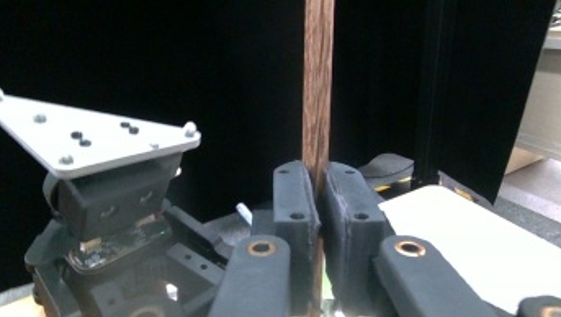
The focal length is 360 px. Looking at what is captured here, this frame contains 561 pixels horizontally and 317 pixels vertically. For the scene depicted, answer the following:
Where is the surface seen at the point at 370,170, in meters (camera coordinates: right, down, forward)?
(0.451, 0.062, 1.776)

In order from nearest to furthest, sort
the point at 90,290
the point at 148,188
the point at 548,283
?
1. the point at 90,290
2. the point at 148,188
3. the point at 548,283

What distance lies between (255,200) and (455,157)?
0.860 metres

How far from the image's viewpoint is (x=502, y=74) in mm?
1189

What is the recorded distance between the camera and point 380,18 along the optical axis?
1.550 m

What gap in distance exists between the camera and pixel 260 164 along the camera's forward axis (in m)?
1.496

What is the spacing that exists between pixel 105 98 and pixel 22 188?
384 millimetres

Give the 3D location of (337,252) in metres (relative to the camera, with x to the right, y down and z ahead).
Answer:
(0.013, 0.021, 0.080)

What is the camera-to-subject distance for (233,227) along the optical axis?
1.514 metres

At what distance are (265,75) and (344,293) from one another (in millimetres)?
1325

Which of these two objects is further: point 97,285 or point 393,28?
point 393,28

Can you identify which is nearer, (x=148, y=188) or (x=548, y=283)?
(x=148, y=188)

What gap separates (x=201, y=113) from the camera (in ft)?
4.216

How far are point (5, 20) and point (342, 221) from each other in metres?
1.177

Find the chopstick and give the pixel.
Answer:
(316, 72)

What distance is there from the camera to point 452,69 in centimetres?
136.0

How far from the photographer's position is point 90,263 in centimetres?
16.0

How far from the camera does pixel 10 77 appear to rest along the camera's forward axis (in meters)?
0.977
